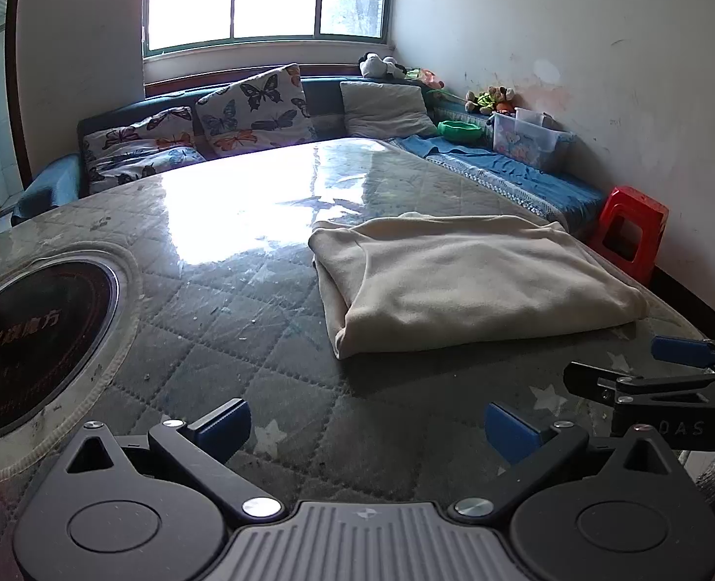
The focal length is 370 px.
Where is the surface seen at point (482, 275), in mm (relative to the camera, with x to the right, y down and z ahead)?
(94, -12, 261)

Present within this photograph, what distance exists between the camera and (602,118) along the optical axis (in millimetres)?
1470

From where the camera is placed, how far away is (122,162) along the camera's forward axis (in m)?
1.366

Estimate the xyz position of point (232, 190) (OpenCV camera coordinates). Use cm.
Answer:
(-16.3, -13.1, 44.3)

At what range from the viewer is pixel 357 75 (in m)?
2.230

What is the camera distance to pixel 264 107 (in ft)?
5.690

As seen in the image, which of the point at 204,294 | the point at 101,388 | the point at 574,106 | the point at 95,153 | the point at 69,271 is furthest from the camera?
the point at 574,106

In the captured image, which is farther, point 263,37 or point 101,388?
point 263,37

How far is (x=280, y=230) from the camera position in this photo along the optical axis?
352 mm

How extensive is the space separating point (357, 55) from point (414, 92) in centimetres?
88.1

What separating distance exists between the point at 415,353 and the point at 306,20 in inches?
121.61

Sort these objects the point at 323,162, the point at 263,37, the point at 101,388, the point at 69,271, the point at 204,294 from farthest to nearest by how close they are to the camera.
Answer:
the point at 263,37 → the point at 323,162 → the point at 69,271 → the point at 204,294 → the point at 101,388

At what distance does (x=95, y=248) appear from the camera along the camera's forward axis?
1.089ft

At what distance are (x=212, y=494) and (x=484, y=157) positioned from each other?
1993mm

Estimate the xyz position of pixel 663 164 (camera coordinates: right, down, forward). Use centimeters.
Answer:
(150.7, -67.2, 124.7)

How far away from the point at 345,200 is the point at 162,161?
1423mm

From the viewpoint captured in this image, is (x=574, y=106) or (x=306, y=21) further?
(x=306, y=21)

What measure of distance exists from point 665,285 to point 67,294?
2.217 metres

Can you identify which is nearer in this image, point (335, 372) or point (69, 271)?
point (335, 372)

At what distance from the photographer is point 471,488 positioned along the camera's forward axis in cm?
15.1

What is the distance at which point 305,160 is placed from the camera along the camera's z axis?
0.549 m

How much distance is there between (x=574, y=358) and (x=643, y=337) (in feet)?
0.325

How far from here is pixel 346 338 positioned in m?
0.198
